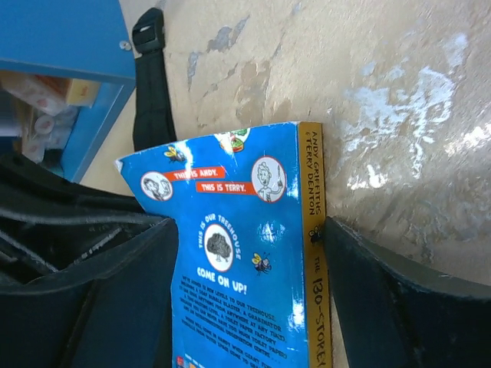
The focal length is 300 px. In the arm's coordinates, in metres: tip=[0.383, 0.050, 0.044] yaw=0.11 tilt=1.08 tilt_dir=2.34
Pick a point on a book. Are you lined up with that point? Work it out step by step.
Book: at (245, 253)
Spot straight below the gripper: (261, 222)
Offset right in the image: about -0.013 m
Offset up in the image: about -0.020 m
Image right, in the arm's axes = (cos(yaw), sin(yaw)) = (cos(0.11), sin(0.11)) = (0.994, 0.110)
Image up, in the arm's axes = (-sin(yaw), cos(yaw)) = (-0.110, 0.994)
Move = offset right * image right + offset up * image up = -0.013 * (0.994, 0.110) + (-0.020) * (-0.110, 0.994) = (-0.011, -0.021) m
Goal = tip + move = (0.383, 0.050) + (-0.011, -0.021) = (0.372, 0.029) m
Distance to move = sqrt((-0.011)^2 + (-0.021)^2) = 0.024 m
Lined up (within 0.02 m)? 0.024 >= 0.02, so no
